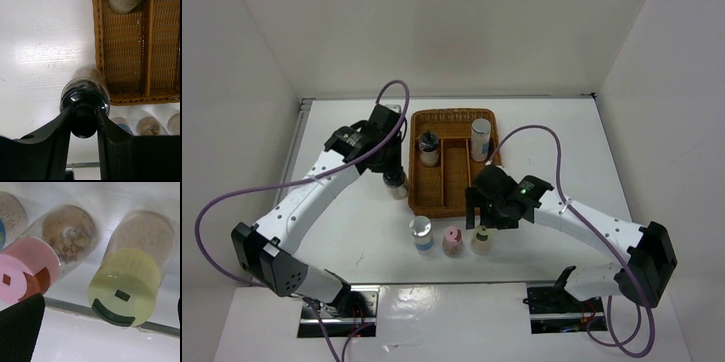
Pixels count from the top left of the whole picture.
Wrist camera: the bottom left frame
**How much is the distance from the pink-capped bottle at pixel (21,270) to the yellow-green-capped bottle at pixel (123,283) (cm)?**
7.4 centimeters.

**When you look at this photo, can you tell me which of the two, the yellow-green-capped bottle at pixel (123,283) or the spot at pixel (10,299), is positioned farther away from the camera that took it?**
The spot at pixel (10,299).

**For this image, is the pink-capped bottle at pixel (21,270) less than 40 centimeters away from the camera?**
Yes.

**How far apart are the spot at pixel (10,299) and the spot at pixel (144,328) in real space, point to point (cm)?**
17.3 centimeters.

